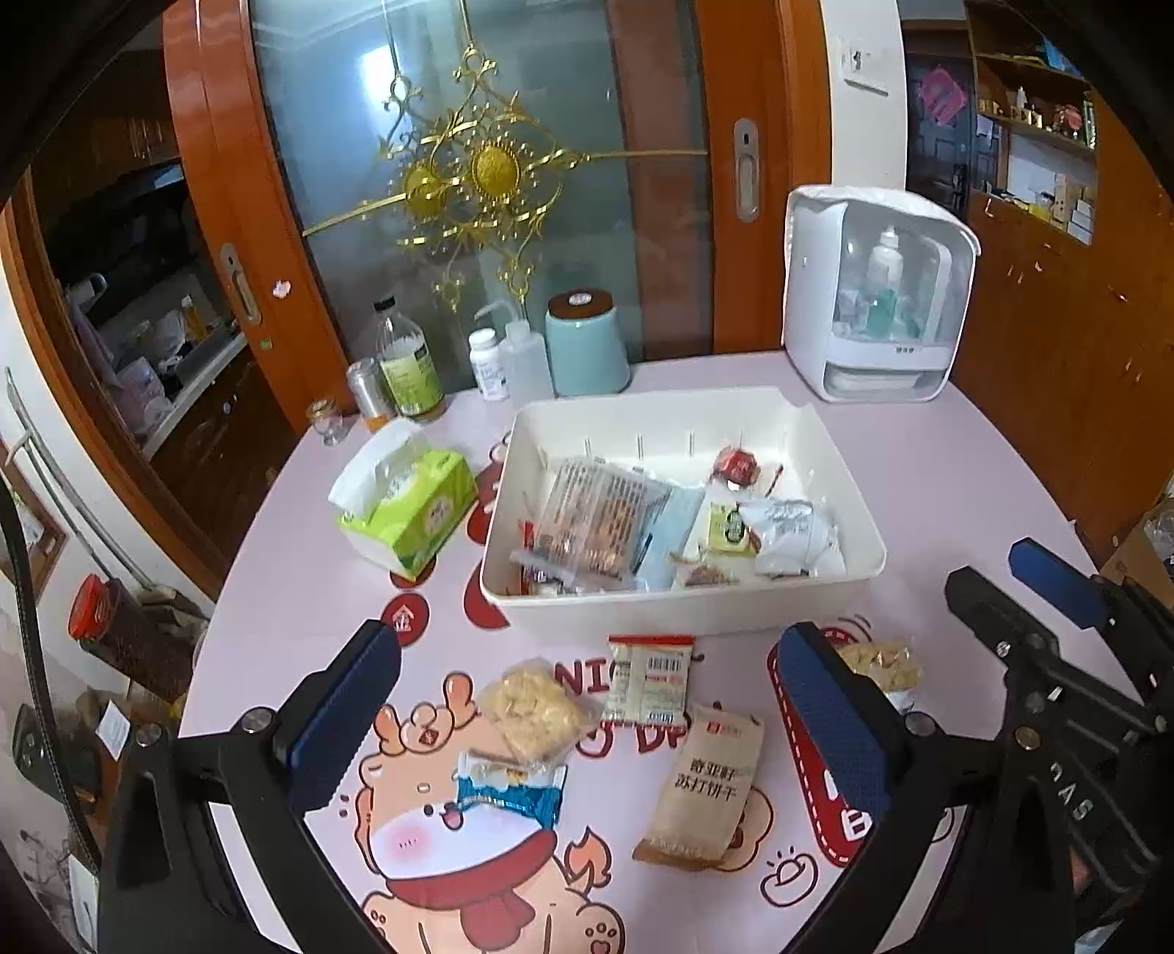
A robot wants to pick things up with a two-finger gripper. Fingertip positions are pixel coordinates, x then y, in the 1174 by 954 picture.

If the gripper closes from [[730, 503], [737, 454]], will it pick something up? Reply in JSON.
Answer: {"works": false, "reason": "blocked"}

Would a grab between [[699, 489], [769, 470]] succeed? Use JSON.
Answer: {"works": true}

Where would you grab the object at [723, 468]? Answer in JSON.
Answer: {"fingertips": [[699, 477], [769, 479]]}

